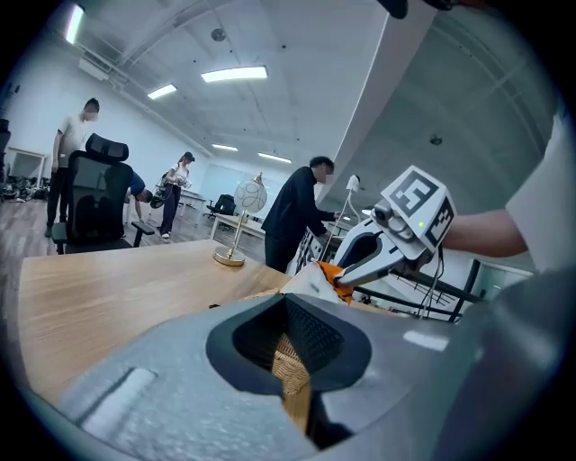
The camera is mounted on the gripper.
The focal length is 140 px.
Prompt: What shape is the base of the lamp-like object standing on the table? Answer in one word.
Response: Round

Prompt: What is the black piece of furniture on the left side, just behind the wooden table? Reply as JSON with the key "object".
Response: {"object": "office chair"}

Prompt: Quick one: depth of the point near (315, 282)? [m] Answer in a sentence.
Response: I'd say 0.18 meters.

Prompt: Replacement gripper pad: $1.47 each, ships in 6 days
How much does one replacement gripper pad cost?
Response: One replacement gripper pad costs $1.47.

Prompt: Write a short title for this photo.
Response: Robot gripper in a busy workspace

